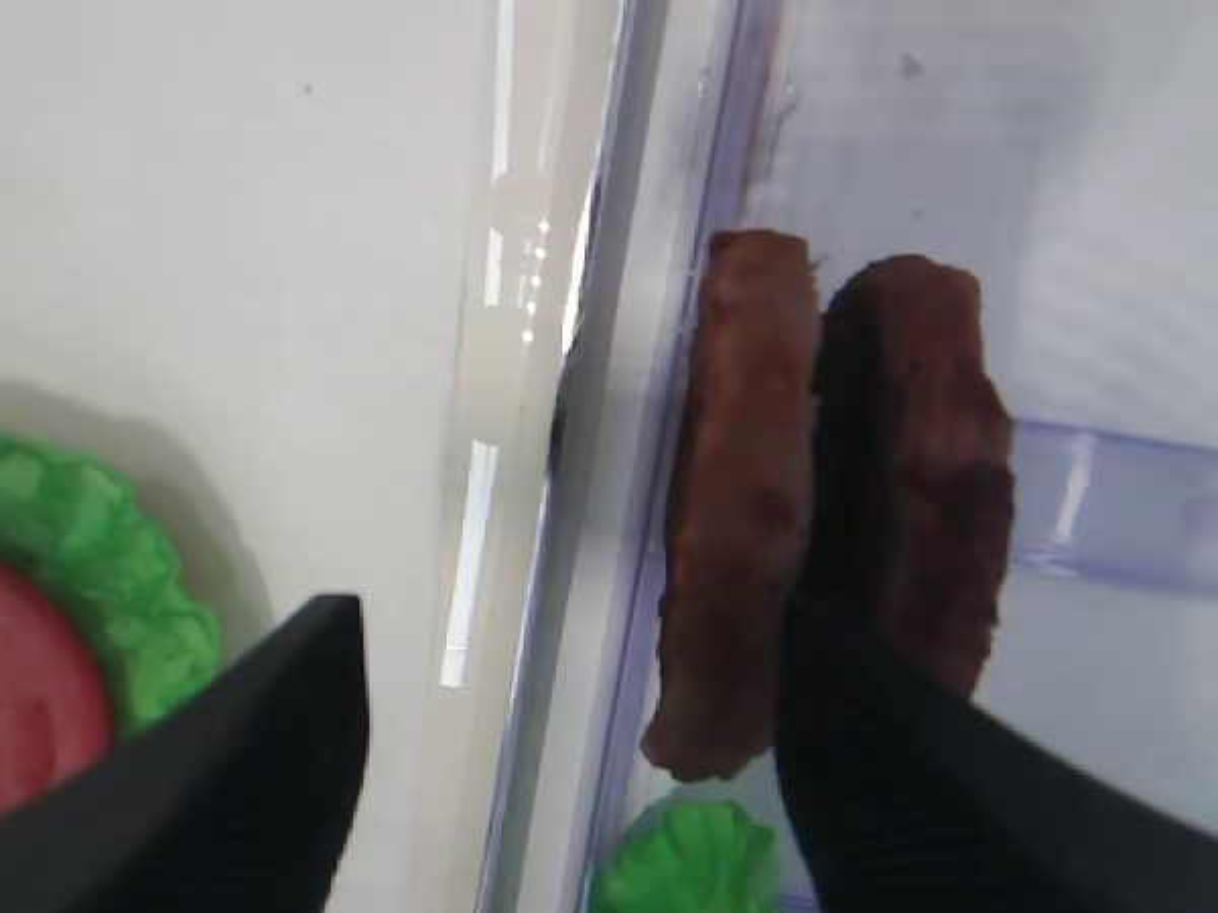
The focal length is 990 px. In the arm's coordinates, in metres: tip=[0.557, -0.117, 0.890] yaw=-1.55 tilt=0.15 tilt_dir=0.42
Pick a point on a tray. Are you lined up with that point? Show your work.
Tray: at (510, 408)
Where the gripper would land: (595, 456)
Offset right in the picture: about -0.019 m
Offset up in the picture: about 0.011 m
Picture right, in the arm's axes = (cos(yaw), sin(yaw)) = (cos(-1.55), sin(-1.55)) = (0.021, -1.000)
Picture up, in the arm's axes = (-sin(yaw), cos(yaw)) = (1.000, 0.021)
Move = offset right * picture right + offset up * picture up = -0.019 * (0.021, -1.000) + 0.011 * (1.000, 0.021) = (0.011, 0.019) m
Goal = tip + move = (0.557, -0.117) + (0.011, 0.019) = (0.568, -0.098) m
Distance to move = sqrt(0.011^2 + 0.019^2) = 0.022 m
Lined up (within 0.02 m)? 0.022 >= 0.02, so no
